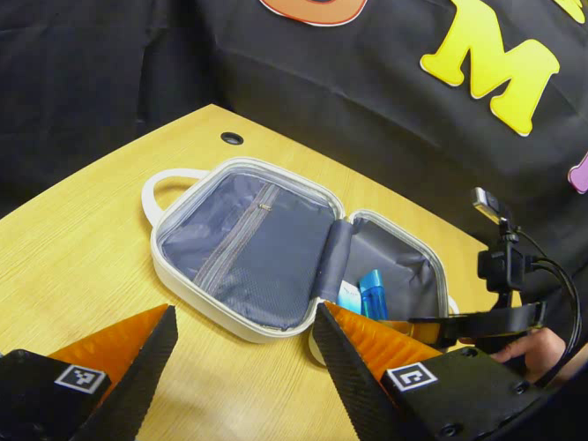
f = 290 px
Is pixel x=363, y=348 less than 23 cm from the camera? yes
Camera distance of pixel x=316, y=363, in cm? 29.5 cm
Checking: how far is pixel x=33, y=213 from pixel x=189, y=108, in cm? 56.3 cm
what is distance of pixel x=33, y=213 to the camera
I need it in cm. 24.2 cm
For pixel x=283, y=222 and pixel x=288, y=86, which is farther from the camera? pixel x=288, y=86
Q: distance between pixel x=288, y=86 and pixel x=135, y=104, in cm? 43.2 cm
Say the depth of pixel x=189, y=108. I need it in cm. 67.9 cm
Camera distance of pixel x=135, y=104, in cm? 62.4 cm
